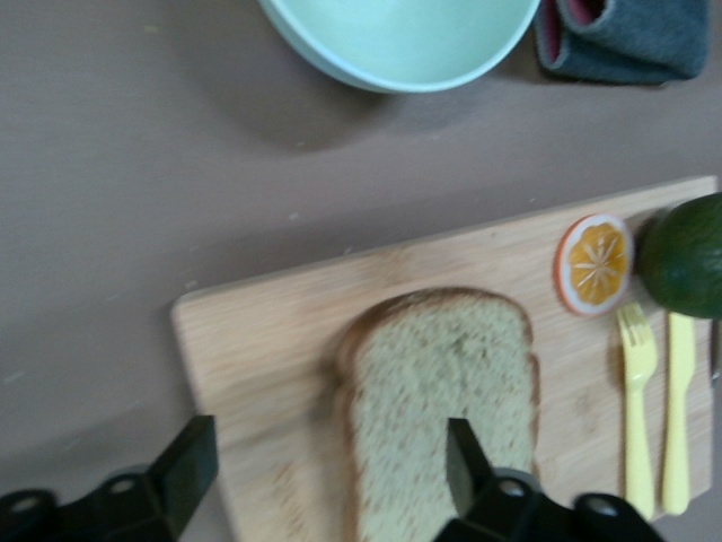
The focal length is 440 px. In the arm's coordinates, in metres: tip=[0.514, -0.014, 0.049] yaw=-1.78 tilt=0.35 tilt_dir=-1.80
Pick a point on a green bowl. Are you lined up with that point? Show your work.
Green bowl: at (379, 45)
Where the gripper would land: (307, 388)
Gap right in the image ≈ 0.035 m
Gap up in the image ≈ 0.155 m
Image right, in the arm's axes = (cos(yaw), sin(yaw)) = (cos(-1.78), sin(-1.78)) = (-0.208, -0.978)
Image up, in the arm's axes = (-sin(yaw), cos(yaw)) = (0.978, -0.208)
Move = gap right * image right + gap up * image up = 0.035 * (-0.208, -0.978) + 0.155 * (0.978, -0.208) = (0.144, -0.066) m
Goal = tip + move = (0.514, -0.014) + (0.144, -0.066) = (0.658, -0.080) m
Distance to move = sqrt(0.144^2 + (-0.066)^2) = 0.158 m
Lined up (within 0.02 m)? 0.158 >= 0.02, so no
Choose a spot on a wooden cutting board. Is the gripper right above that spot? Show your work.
Wooden cutting board: at (260, 338)
Where the gripper would land: (307, 388)
Gap right in the image ≈ -0.021 m
Gap up in the image ≈ 0.027 m
Image right, in the arm's axes = (cos(yaw), sin(yaw)) = (cos(-1.78), sin(-1.78)) = (-0.208, -0.978)
Image up, in the arm's axes = (-sin(yaw), cos(yaw)) = (0.978, -0.208)
Move = gap right * image right + gap up * image up = -0.021 * (-0.208, -0.978) + 0.027 * (0.978, -0.208) = (0.031, 0.015) m
Goal = tip + move = (0.514, -0.014) + (0.031, 0.015) = (0.545, 0.001) m
Distance to move = sqrt(0.031^2 + 0.015^2) = 0.034 m
Lined up (within 0.02 m)? 0.034 >= 0.02, so no
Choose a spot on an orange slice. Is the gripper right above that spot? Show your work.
Orange slice: at (595, 254)
Where the gripper would land: (307, 388)
Gap right in the image ≈ 0.166 m
Gap up in the image ≈ 0.058 m
Image right, in the arm's axes = (cos(yaw), sin(yaw)) = (cos(-1.78), sin(-1.78)) = (-0.208, -0.978)
Image up, in the arm's axes = (-sin(yaw), cos(yaw)) = (0.978, -0.208)
Move = gap right * image right + gap up * image up = 0.166 * (-0.208, -0.978) + 0.058 * (0.978, -0.208) = (0.022, -0.174) m
Goal = tip + move = (0.514, -0.014) + (0.022, -0.174) = (0.536, -0.188) m
Distance to move = sqrt(0.022^2 + (-0.174)^2) = 0.175 m
Lined up (within 0.02 m)? 0.175 >= 0.02, so no
